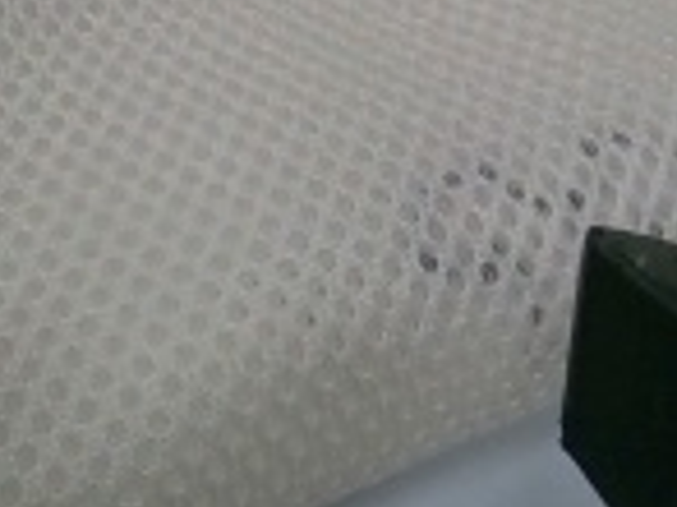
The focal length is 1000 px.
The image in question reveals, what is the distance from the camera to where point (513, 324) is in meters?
0.139

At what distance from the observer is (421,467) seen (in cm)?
13.1

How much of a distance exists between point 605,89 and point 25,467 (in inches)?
4.33

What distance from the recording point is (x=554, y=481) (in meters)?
0.136

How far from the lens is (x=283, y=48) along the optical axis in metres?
0.154

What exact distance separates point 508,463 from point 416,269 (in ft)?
0.090

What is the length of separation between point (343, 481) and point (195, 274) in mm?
31

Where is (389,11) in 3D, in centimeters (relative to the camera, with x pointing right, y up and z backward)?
(0.8, 3.9, -16.6)

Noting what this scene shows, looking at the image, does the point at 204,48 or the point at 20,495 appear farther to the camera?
the point at 204,48

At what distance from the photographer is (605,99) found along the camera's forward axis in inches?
6.56

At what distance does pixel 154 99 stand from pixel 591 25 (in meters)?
0.079

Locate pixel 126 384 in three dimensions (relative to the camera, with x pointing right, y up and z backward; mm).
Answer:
(-25, -16, -116)

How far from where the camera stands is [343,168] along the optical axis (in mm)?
141

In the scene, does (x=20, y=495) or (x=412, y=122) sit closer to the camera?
(x=20, y=495)

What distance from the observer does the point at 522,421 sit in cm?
14.1

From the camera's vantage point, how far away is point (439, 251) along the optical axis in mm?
138

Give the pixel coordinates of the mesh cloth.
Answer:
(108, 25)
